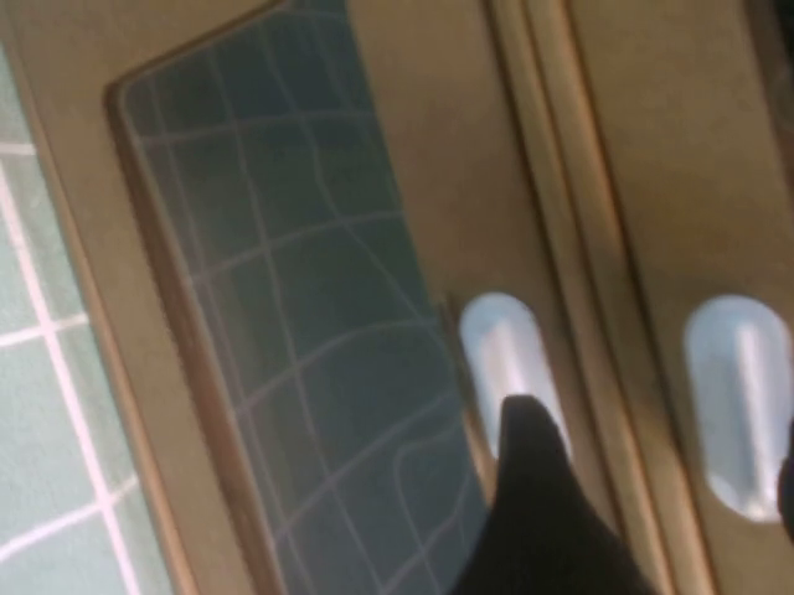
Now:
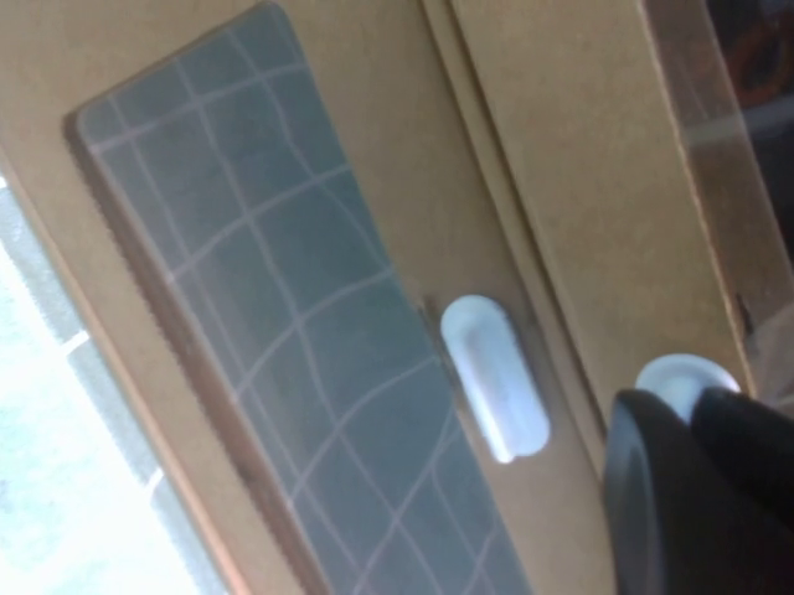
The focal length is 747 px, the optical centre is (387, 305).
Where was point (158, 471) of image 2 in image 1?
[132, 477]
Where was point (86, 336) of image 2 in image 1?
[84, 318]
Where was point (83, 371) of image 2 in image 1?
[73, 352]
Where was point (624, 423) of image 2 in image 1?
on the gripper
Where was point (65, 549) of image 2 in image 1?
[16, 537]
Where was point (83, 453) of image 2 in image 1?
[57, 437]
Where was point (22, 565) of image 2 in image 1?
out of view
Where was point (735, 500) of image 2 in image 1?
on the gripper
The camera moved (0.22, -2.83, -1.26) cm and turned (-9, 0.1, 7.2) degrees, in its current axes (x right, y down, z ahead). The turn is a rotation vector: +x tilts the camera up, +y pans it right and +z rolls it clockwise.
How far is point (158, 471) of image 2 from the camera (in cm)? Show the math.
In image 1: (132, 477)
Lens distortion: small
Without the rotation = (132, 477) rotated by (9, -0.1, -7.2) degrees = (153, 387)
Shift in y = 387 - 471 = -84 px
Pixels from centre = 387 - 305 = 82 px
Depth = (focal length * move down - pixels from centre * move ahead) / shift = (747 * (-2.83) - 82 * (-1.26)) / (-84) = (-2114.01 - (-103.32)) / (-84) = -2010.69 / (-84) = 23.9 cm
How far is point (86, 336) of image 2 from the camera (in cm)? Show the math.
In image 1: (84, 318)
Lens distortion: small
Without the rotation = (84, 318) rotated by (9, -0.1, -7.2) degrees = (77, 239)
Shift in y = 239 - 336 = -97 px
Pixels from centre = 239 - 305 = -66 px
Depth = (focal length * move down - pixels from centre * move ahead) / shift = (747 * (-2.83) - (-66) * (-1.26)) / (-97) = (-2114.01 - 83.16) / (-97) = -2197.17 / (-97) = 22.7 cm
